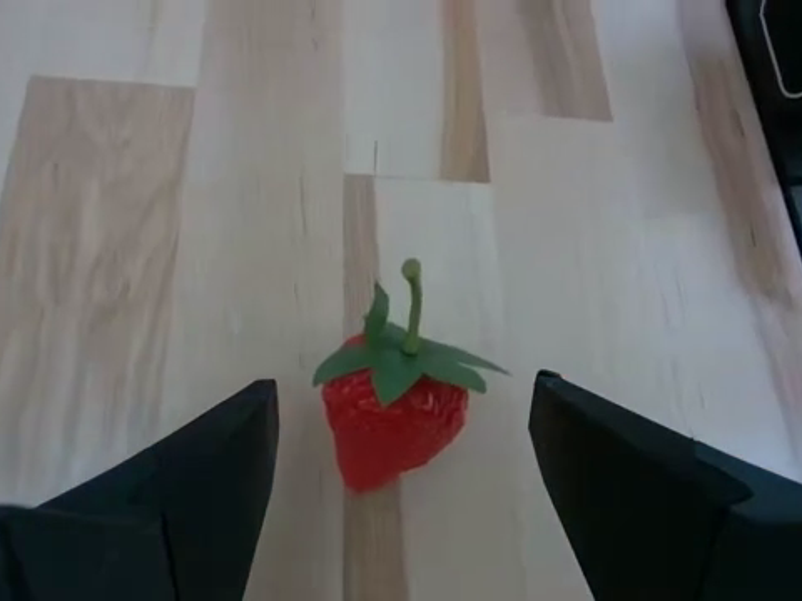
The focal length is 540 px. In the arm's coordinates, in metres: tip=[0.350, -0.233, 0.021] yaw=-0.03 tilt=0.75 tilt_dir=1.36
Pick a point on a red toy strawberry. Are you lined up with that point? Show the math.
Red toy strawberry: at (386, 416)
Where the gripper would land, going straight down: (401, 401)
Gap right in the image ~ -0.003 m
Gap up in the image ~ -0.003 m
Image right, in the arm's axes = (cos(yaw), sin(yaw)) = (cos(-0.03), sin(-0.03)) = (1.000, -0.030)
Image up, in the arm's axes = (-sin(yaw), cos(yaw)) = (0.030, 1.000)
Move = gap right * image right + gap up * image up = -0.003 * (1.000, -0.030) + (-0.003) * (0.030, 1.000) = (-0.003, -0.003) m
Target = tip + move = (0.350, -0.233) + (-0.003, -0.003) = (0.347, -0.236) m
Distance to move = sqrt((-0.003)**2 + (-0.003)**2) = 0.004 m
Lined up (within 0.02 m)? 0.004 < 0.02, so yes
